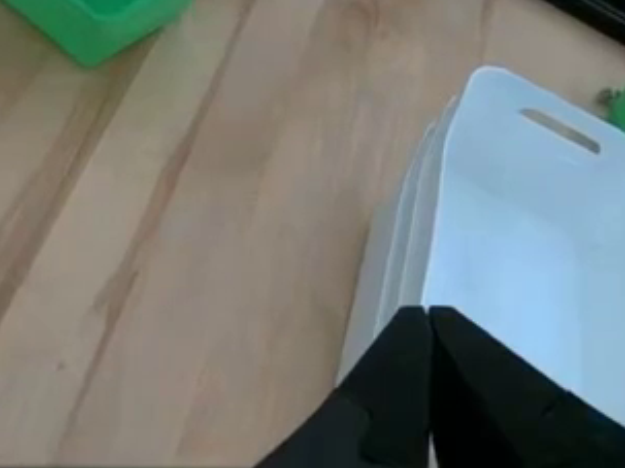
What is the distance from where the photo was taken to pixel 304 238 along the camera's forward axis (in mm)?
394

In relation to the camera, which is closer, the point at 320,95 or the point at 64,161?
the point at 64,161

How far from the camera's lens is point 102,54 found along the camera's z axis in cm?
38.6

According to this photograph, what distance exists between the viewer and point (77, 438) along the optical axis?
29.8 centimetres

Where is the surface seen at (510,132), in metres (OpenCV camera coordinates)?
(0.112, -0.057, 0.370)

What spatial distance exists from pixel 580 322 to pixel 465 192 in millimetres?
105

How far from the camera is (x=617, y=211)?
1.234 feet

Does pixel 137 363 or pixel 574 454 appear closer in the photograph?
pixel 574 454

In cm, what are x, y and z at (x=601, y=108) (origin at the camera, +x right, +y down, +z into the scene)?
(25.9, -11.3, 58.1)

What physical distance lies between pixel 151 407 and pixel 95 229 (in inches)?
3.73

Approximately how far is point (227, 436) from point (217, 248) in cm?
10.0

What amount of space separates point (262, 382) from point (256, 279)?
5.8cm

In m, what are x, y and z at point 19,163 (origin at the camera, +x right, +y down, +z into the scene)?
(-0.148, -0.036, 0.350)

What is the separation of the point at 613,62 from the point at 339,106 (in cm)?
33.4

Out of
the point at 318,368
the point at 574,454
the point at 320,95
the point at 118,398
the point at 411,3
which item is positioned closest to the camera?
the point at 574,454

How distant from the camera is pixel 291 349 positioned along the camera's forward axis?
0.36m

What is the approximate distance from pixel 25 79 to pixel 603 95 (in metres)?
0.47

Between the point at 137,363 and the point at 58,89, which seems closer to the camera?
the point at 137,363

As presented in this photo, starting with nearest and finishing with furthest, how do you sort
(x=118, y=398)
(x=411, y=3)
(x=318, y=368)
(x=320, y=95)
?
(x=118, y=398) → (x=318, y=368) → (x=320, y=95) → (x=411, y=3)

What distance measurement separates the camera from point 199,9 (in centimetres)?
45.3

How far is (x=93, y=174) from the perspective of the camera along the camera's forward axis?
0.36 metres

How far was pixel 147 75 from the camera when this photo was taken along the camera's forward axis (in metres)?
0.41

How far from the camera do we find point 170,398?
0.32 metres
